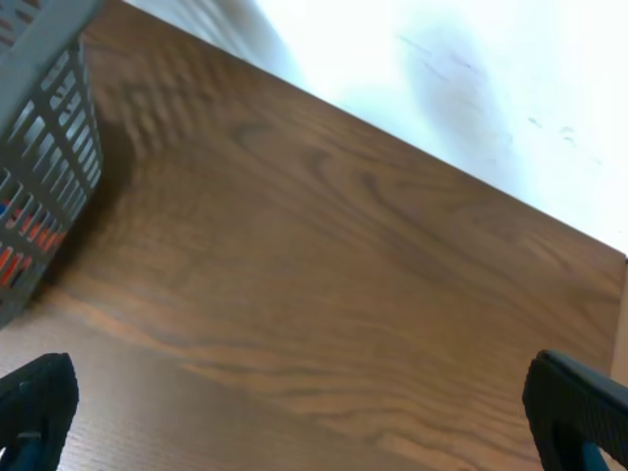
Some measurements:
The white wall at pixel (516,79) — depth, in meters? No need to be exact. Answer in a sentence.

From the lens, the white wall at pixel (516,79) is about 0.41 m away.

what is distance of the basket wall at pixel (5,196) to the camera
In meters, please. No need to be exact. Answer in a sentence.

The distance between the lens and the basket wall at pixel (5,196) is 0.24 m.

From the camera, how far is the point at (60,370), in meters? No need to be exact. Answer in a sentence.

The z-distance from the camera to the point at (60,370) is 0.08 m.

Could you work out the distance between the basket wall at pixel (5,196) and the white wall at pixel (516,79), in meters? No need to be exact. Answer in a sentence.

Going straight from the basket wall at pixel (5,196) to the white wall at pixel (516,79) covers 0.43 m.

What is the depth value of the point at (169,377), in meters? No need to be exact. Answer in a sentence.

In camera coordinates, the point at (169,377) has a depth of 0.42 m.

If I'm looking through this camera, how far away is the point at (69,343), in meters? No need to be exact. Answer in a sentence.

The point at (69,343) has a depth from the camera of 0.40 m.

